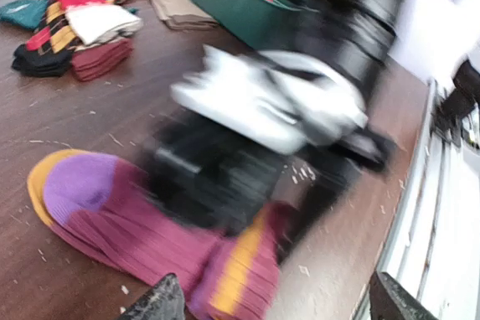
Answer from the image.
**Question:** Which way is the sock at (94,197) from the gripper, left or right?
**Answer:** left

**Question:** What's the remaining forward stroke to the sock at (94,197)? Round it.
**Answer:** ~3 inches

